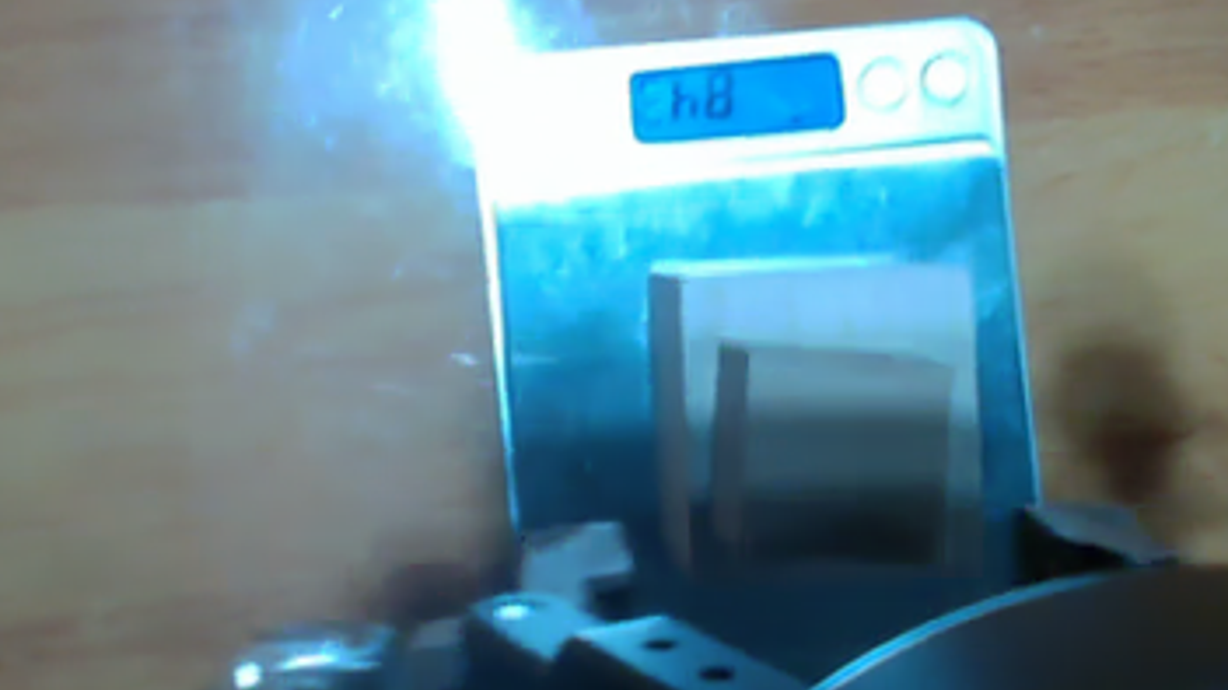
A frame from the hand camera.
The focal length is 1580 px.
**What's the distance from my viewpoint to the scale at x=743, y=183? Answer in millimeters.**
Approximately 314 mm.

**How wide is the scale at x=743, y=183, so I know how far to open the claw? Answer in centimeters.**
Approximately 10.4 cm.

